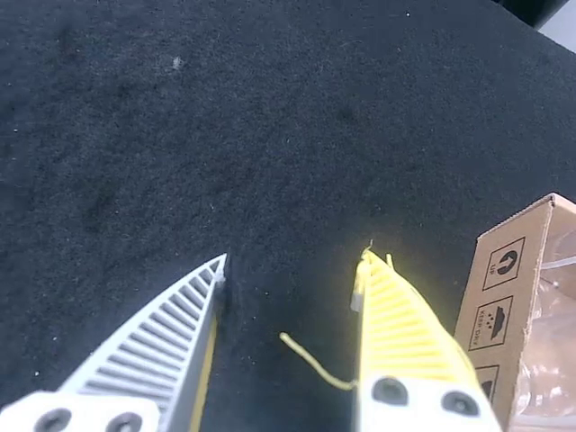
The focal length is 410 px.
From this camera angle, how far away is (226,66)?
0.819 feet

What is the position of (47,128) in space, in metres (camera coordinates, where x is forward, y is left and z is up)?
(0.205, 0.115, 0.041)

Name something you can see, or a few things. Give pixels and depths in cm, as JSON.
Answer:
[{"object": "box", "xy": [513, 298], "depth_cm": 17.6}]

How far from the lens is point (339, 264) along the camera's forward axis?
209mm

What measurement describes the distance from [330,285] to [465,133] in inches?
5.86

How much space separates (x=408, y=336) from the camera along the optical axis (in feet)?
0.327

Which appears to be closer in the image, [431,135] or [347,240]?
[347,240]

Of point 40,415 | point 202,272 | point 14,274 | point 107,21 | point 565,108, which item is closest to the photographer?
point 40,415

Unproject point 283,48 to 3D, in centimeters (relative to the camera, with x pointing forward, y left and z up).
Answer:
(26.7, -0.4, 10.6)

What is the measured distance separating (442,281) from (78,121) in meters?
0.207

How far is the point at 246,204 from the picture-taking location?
212 mm

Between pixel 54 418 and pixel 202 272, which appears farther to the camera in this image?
pixel 202 272

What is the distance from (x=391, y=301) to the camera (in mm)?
114

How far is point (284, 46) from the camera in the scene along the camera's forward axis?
0.268m

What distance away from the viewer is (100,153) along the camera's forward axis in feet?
0.676

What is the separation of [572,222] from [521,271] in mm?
32

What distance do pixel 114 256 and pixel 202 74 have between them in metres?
0.120

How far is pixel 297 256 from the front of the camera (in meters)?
0.206
